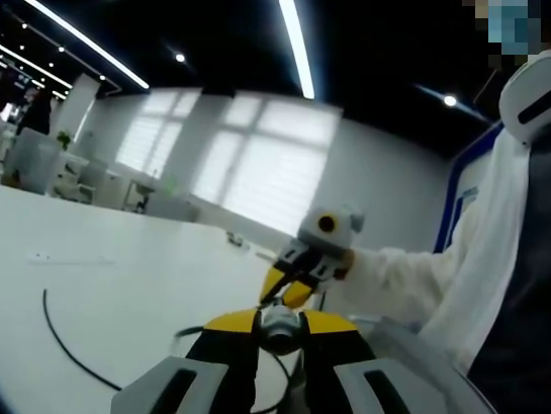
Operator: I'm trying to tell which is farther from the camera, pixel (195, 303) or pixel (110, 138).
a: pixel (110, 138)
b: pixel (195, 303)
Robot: a
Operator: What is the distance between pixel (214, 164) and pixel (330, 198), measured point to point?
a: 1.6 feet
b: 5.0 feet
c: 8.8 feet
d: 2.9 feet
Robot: b
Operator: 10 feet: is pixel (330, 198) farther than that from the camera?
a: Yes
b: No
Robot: b
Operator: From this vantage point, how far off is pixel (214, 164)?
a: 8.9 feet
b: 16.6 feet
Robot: a
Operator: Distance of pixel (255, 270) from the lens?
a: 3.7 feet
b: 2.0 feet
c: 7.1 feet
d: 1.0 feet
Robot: a
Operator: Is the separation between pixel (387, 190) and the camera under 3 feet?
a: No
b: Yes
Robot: a
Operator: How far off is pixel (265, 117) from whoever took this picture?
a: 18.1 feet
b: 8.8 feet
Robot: b
